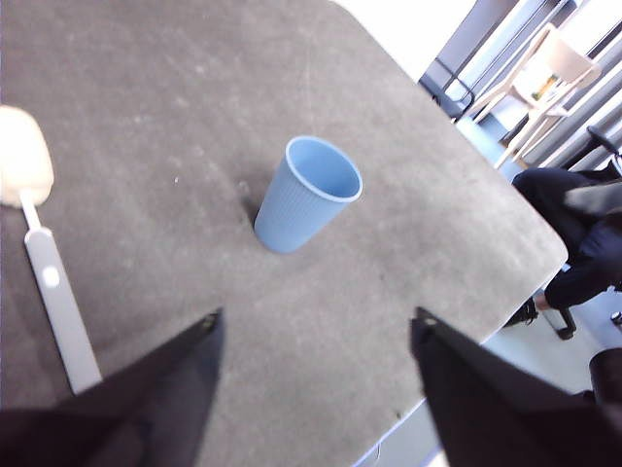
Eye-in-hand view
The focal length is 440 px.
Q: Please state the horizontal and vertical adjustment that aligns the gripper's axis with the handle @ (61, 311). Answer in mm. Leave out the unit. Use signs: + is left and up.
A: (185, -93)
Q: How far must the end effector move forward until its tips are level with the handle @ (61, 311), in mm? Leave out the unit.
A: 166
